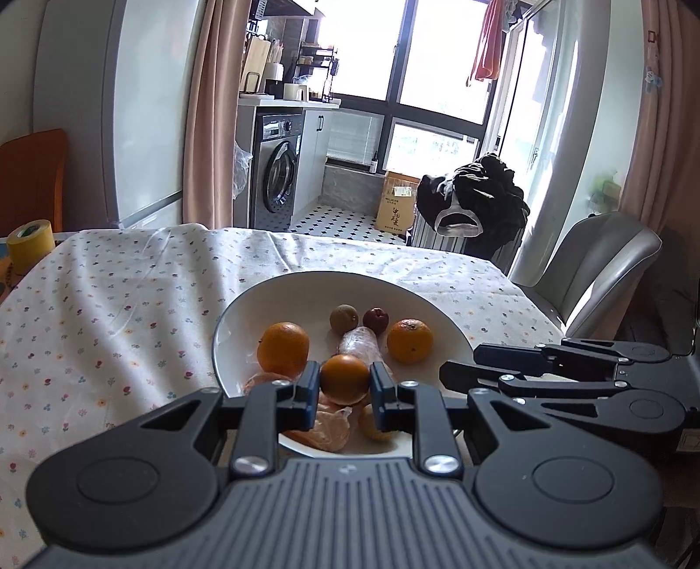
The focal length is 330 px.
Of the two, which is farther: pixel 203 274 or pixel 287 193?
pixel 287 193

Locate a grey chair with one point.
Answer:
(604,267)

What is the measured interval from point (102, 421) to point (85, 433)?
18 millimetres

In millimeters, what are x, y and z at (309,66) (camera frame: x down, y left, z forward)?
(-1901, 308, 2250)

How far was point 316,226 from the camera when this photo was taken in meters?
2.38

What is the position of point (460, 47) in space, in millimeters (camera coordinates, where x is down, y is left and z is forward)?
(-1949, -914, 1929)

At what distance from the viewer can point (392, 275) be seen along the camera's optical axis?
1.401 feet

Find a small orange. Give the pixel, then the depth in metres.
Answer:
[344, 380], 0.133 metres

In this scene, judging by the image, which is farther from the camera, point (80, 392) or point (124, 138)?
point (124, 138)

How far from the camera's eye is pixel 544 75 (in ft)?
4.29

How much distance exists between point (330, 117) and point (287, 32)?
92.8 centimetres

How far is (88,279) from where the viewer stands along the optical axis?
0.30 m

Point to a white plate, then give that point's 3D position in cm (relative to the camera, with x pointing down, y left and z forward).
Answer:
(306,280), at (-1.1, 3.8, 31.3)

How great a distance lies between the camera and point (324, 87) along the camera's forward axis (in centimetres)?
232.3

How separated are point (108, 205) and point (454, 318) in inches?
36.83

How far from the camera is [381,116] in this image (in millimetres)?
2458

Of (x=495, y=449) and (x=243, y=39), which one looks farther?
(x=243, y=39)

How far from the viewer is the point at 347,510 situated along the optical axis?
4.7cm

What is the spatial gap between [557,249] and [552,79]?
84.0cm

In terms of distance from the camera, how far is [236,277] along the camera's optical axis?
1.164ft
